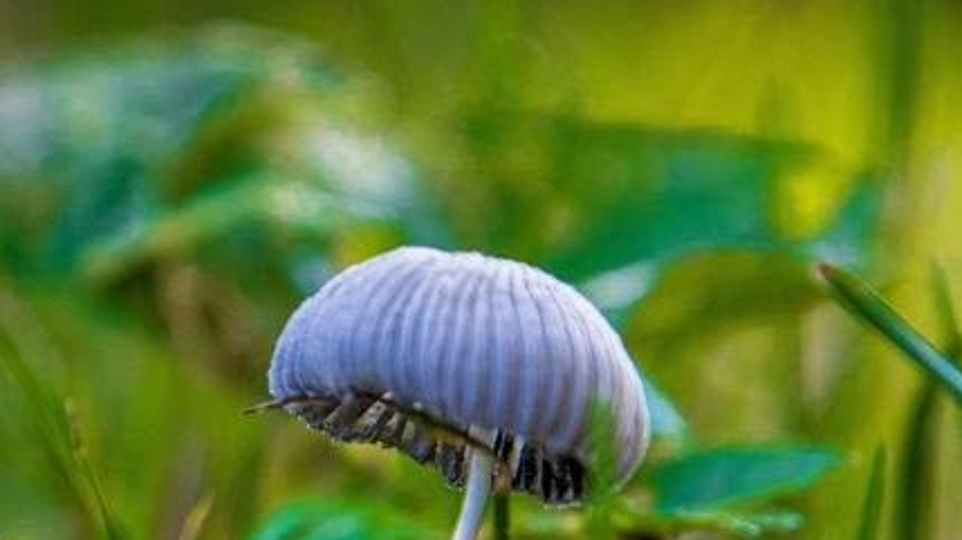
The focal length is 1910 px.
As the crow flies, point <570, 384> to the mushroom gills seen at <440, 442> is 0.6 inches.
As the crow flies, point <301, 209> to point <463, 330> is 1.9 inches.
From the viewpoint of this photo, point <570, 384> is 3.8 inches away.
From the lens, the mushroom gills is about 4.3 inches away.
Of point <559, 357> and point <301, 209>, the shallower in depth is point <559, 357>.
